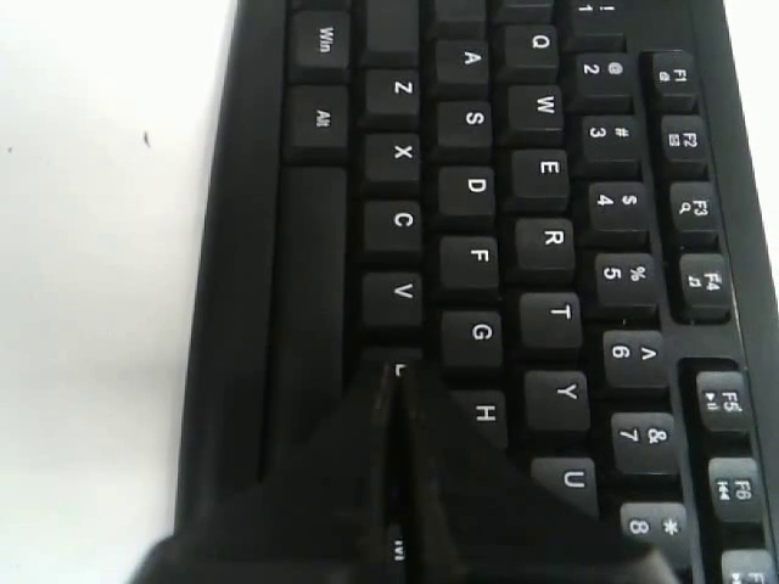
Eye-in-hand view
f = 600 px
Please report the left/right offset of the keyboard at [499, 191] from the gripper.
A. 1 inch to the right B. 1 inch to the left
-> A.
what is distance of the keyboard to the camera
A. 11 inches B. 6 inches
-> B.
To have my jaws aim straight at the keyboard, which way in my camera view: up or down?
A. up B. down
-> A.
